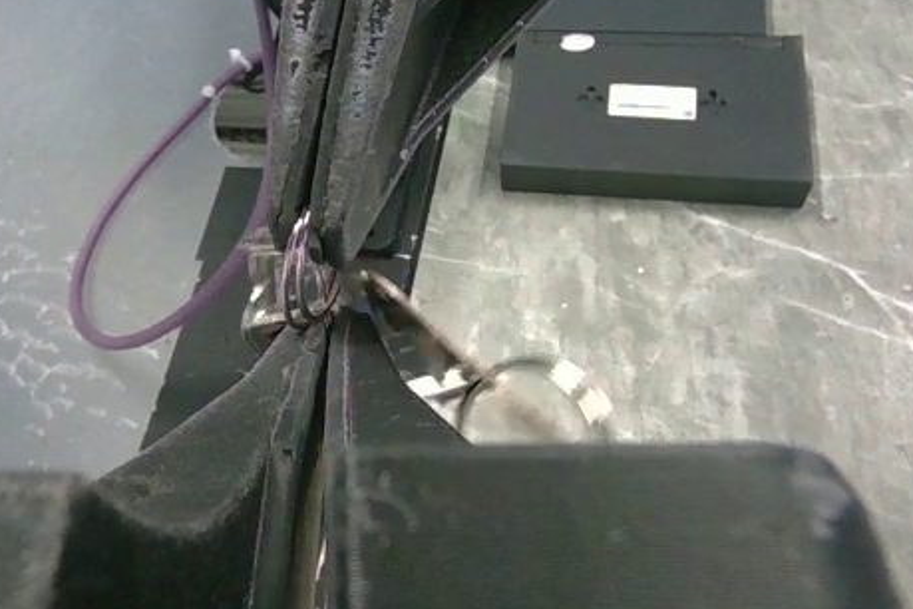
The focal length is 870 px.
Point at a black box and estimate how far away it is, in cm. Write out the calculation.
Pixel: (653, 114)
Endpoints: (507, 113), (809, 123)
Apparent span = sqrt((809 - 507)^2 + (123 - 113)^2) = 302 px
Physical span: about 15.8 cm
Distance from the camera = focal length * physical span / apparent span = 870 * 15.8 / 302 = 45.5 cm
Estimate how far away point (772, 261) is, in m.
0.440
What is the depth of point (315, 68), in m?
0.117
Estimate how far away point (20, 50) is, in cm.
62.4
